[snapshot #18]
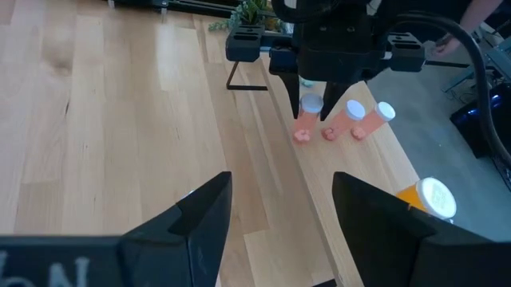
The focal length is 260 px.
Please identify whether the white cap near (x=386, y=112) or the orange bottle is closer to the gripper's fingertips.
the orange bottle

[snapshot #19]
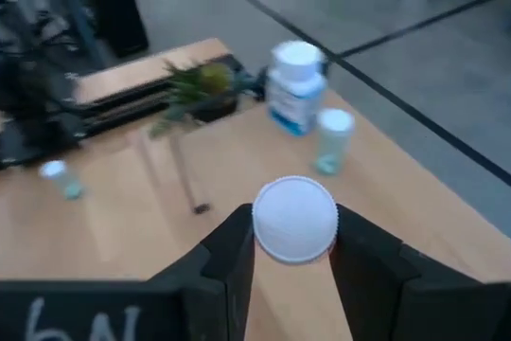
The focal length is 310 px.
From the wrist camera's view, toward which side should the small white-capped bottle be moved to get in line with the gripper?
left

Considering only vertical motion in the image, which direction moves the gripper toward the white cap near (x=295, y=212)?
up

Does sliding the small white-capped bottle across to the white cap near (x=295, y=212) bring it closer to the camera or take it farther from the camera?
closer

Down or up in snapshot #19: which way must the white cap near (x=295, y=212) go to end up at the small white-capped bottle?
up

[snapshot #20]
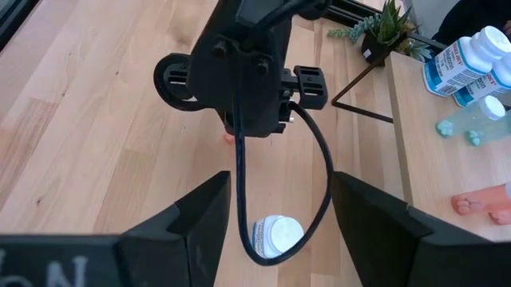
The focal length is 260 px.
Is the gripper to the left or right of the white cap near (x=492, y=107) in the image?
left

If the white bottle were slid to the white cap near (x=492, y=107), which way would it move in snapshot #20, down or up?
down

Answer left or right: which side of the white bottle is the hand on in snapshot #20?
left

